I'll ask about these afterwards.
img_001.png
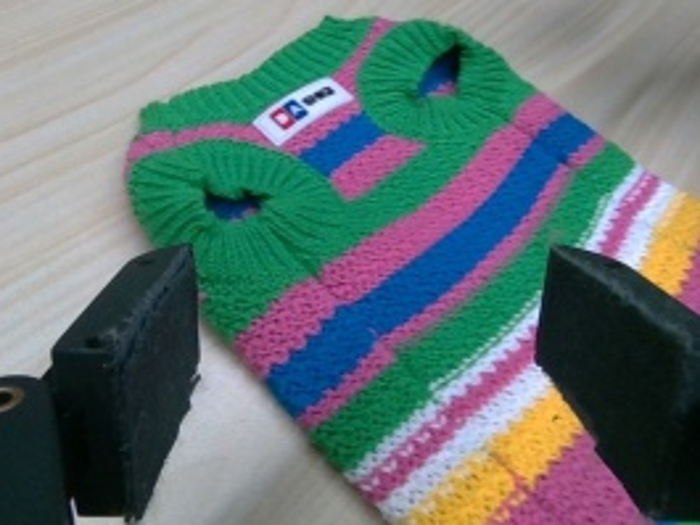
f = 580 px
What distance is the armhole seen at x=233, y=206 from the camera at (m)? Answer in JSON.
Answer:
{"value_m": 0.183}
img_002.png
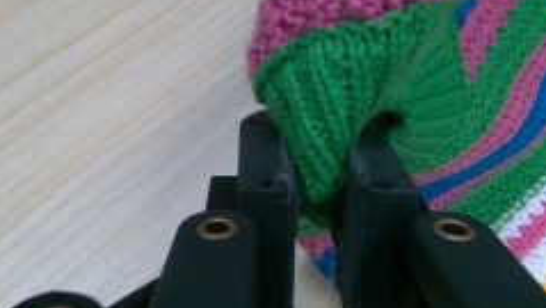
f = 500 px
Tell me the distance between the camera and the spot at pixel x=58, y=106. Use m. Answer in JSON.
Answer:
{"value_m": 0.187}
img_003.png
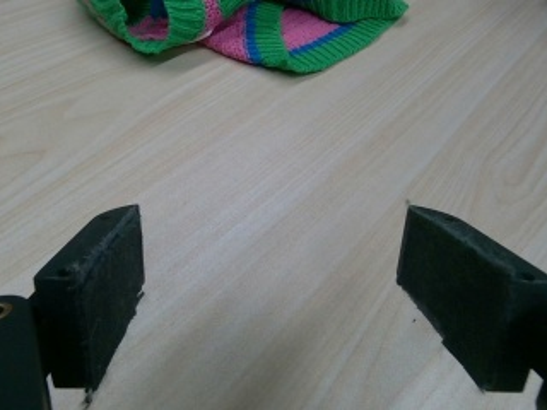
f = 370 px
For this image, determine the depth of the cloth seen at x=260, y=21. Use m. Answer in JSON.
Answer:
{"value_m": 0.233}
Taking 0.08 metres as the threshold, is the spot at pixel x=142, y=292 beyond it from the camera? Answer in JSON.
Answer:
{"value": true}
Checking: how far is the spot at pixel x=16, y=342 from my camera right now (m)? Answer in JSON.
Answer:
{"value_m": 0.052}
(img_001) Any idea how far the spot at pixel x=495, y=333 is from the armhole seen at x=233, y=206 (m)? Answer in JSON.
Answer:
{"value_m": 0.090}
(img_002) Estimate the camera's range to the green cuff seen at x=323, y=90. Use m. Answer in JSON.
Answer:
{"value_m": 0.084}
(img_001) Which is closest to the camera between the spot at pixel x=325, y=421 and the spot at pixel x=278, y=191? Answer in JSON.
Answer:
{"value": "spot at pixel x=325, y=421"}
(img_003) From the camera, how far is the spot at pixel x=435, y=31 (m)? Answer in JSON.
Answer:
{"value_m": 0.267}
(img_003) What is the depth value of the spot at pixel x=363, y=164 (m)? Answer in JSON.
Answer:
{"value_m": 0.186}
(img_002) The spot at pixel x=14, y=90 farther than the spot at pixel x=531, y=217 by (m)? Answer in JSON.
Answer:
{"value_m": 0.045}
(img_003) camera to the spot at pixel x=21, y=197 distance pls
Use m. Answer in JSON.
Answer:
{"value_m": 0.148}
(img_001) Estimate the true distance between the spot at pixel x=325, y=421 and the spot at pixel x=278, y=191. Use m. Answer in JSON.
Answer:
{"value_m": 0.075}
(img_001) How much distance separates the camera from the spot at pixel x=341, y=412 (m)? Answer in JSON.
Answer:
{"value_m": 0.152}
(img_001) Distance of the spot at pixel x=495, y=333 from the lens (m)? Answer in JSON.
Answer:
{"value_m": 0.173}
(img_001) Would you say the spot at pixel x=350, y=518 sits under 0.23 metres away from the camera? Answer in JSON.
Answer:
{"value": true}
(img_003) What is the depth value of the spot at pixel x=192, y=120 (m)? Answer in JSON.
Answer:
{"value_m": 0.187}
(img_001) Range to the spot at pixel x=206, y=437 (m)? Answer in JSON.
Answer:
{"value_m": 0.150}
